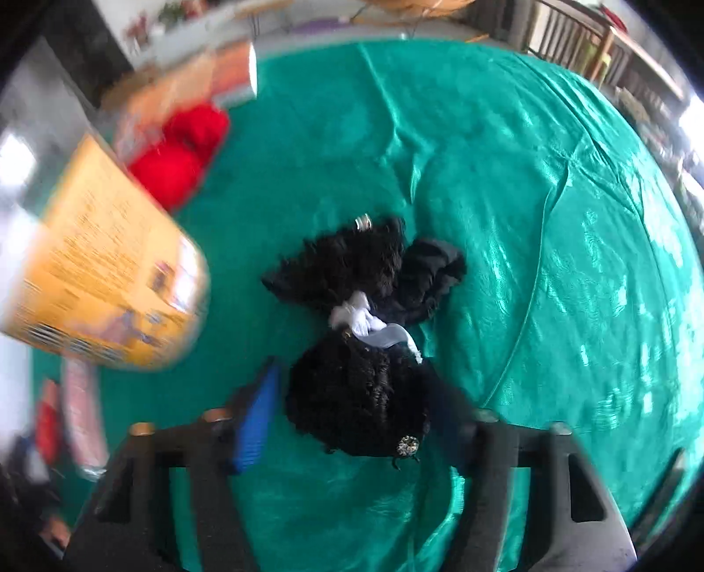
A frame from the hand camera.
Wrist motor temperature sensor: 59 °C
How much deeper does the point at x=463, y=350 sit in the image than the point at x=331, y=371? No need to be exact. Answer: Approx. 1 inch
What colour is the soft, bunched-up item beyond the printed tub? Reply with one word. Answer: Red
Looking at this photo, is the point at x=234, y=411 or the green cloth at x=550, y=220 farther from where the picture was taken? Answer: The green cloth at x=550, y=220
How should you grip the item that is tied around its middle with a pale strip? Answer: Gently, around its middle
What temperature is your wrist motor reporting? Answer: 59 °C
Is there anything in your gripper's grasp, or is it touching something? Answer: The jaws are on either side of a dark, fuzzy fabric bundle, but it isn't clear whether they are touching it.
